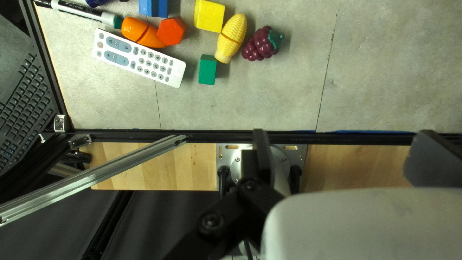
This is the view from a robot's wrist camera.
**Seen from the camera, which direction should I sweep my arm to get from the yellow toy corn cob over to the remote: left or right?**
left

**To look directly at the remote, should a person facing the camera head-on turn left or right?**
right

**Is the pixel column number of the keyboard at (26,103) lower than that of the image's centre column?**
yes

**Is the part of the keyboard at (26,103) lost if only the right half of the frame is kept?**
yes

